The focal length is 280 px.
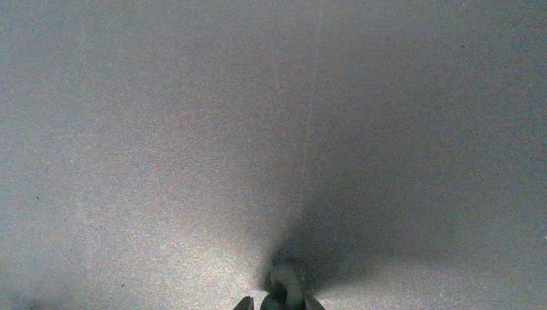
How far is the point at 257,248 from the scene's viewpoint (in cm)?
11.9

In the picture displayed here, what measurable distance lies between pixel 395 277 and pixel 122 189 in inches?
4.89

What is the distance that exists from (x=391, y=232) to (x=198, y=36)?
0.115 meters

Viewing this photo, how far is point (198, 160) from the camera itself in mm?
122

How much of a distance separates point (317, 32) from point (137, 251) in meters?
0.125

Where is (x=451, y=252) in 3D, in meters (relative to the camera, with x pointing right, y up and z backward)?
(0.070, -0.038, -0.108)

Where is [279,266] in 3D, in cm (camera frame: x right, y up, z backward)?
(0.4, -4.7, -11.8)

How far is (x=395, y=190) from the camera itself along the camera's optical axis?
0.110 metres

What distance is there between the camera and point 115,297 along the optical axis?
13.1 cm

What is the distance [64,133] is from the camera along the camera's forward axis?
132 mm

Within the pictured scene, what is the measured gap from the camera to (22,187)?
137 millimetres

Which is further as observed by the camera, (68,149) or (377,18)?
(68,149)

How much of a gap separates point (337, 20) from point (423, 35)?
0.110ft

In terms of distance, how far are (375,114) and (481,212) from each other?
5.5 centimetres

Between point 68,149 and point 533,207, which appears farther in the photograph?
point 68,149

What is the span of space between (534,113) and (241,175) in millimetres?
114

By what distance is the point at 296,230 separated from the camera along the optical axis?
0.117 m

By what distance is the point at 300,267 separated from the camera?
0.117 metres

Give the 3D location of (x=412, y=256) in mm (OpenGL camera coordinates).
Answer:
(56, -40, -110)

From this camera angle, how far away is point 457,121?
10.6cm
